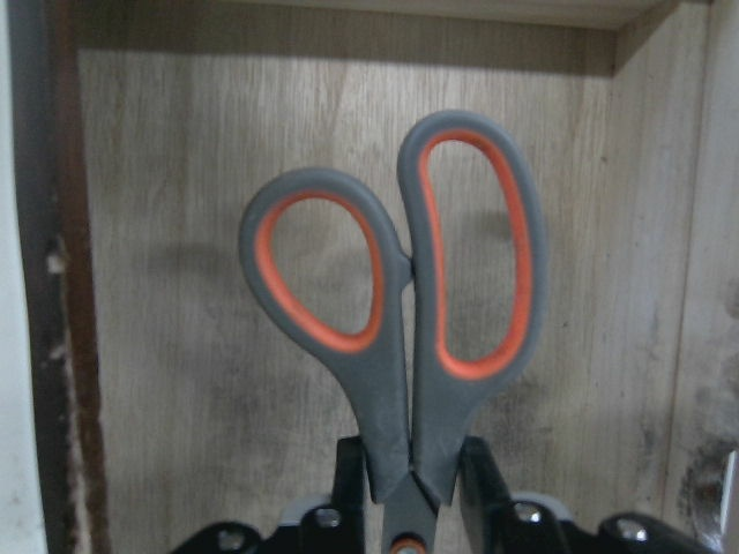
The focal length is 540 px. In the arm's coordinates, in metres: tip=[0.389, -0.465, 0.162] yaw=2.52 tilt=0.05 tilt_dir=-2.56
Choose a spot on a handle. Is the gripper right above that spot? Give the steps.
Handle: at (445, 377)
Spot straight below the gripper: (411, 471)
Gap right in the image ≈ 0.008 m
Gap up in the image ≈ 0.032 m
Image right, in the arm's axes = (cos(yaw), sin(yaw)) = (cos(2.52), sin(2.52)) = (-0.813, 0.582)
Image up, in the arm's axes = (-sin(yaw), cos(yaw)) = (-0.582, -0.813)
Move = gap right · image right + gap up · image up = 0.008 · (-0.813, 0.582) + 0.032 · (-0.582, -0.813) = (-0.025, -0.021) m
Goal = tip + move = (0.389, -0.465) + (-0.025, -0.021) = (0.364, -0.486) m
Distance to move = √((-0.025)² + (-0.021)²) = 0.033 m
Lined up (within 0.02 m)? 0.033 ≥ 0.02, so no
